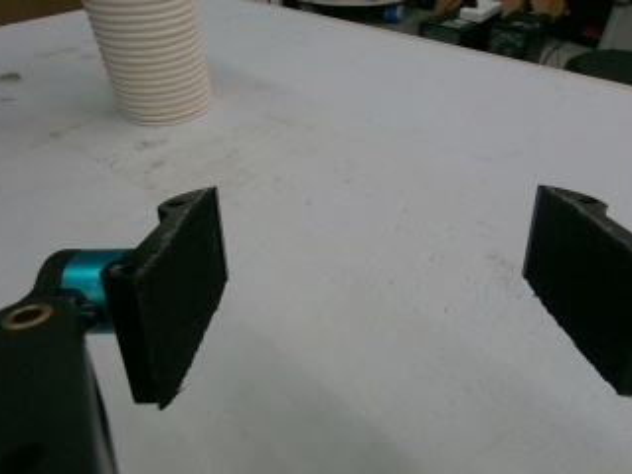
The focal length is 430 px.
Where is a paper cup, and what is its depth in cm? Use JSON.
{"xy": [145, 30], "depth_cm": 28.4}
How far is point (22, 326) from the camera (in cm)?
6.4
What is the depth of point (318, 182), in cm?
26.9
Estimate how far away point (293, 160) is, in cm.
28.8
